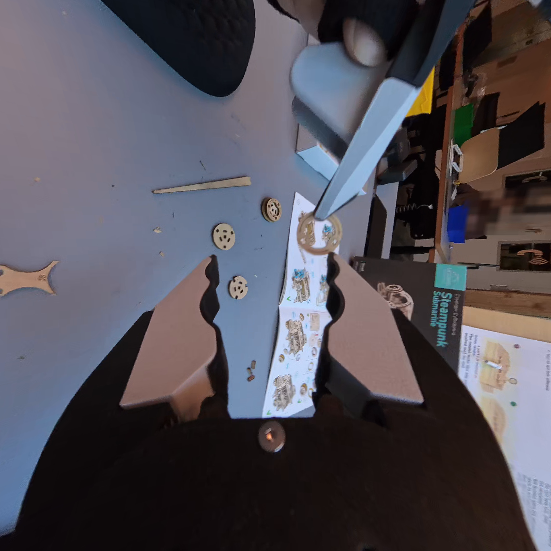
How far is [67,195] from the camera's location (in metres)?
0.141

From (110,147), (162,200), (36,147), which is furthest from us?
(162,200)

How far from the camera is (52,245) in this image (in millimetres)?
137

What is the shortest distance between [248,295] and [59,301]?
0.156 m

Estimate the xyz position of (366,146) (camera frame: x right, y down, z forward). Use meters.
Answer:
(0.041, -0.059, 0.105)

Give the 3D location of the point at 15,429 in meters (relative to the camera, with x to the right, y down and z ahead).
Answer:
(-0.146, 0.087, 0.130)

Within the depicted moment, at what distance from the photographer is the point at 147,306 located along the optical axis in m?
0.179

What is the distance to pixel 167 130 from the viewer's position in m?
0.183

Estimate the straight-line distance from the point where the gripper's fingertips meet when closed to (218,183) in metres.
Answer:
0.111

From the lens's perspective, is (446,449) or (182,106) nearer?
(446,449)

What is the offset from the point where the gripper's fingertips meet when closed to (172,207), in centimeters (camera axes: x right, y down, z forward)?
(-8.3, -4.3, 3.6)

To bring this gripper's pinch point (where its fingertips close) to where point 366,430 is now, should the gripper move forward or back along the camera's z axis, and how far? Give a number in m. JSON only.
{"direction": "back", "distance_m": 0.102}

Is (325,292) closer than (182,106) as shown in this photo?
No

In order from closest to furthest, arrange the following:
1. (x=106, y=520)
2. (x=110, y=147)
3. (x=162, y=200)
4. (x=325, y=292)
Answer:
(x=106, y=520) < (x=110, y=147) < (x=162, y=200) < (x=325, y=292)

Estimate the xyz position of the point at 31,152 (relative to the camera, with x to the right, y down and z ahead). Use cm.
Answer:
(-13.6, -6.9, 12.9)

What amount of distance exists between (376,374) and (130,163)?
0.198m

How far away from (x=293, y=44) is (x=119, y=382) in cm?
39.6

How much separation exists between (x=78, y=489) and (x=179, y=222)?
0.582 ft

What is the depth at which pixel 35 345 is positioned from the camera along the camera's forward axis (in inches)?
5.29

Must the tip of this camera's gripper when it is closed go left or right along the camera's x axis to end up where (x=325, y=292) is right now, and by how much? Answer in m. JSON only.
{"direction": "right", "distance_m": 0.081}

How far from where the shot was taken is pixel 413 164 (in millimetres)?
551

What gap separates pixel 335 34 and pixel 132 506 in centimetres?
17.0

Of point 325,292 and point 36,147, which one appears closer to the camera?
point 36,147

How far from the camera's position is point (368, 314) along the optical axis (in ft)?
0.289

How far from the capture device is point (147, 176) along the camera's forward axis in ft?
0.573

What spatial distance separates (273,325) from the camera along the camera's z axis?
0.293 metres

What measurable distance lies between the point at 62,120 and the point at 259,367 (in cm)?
26.7
